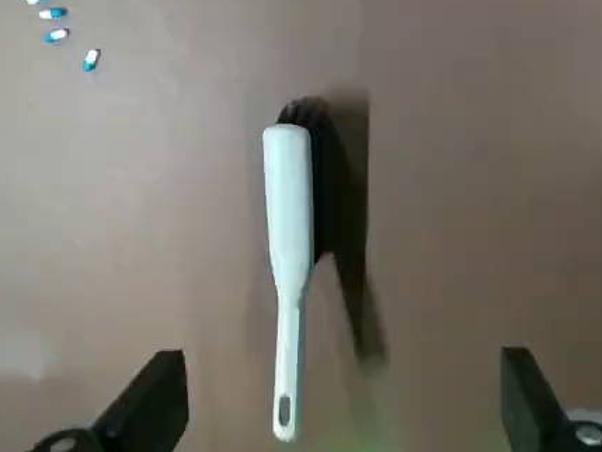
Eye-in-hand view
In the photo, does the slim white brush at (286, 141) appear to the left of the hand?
Yes.
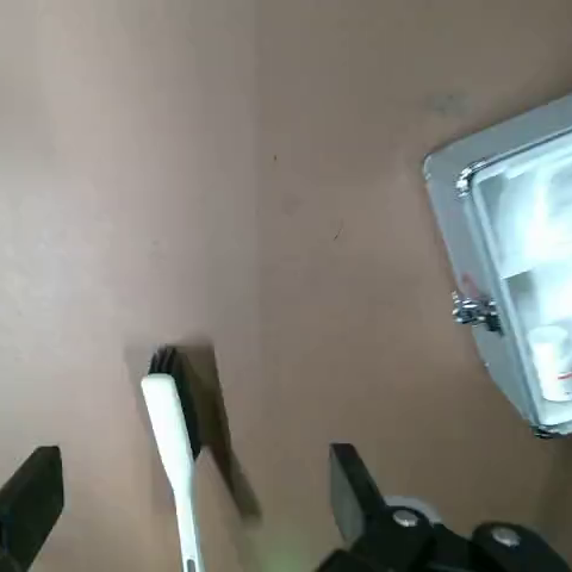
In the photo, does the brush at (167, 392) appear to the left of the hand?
Yes.
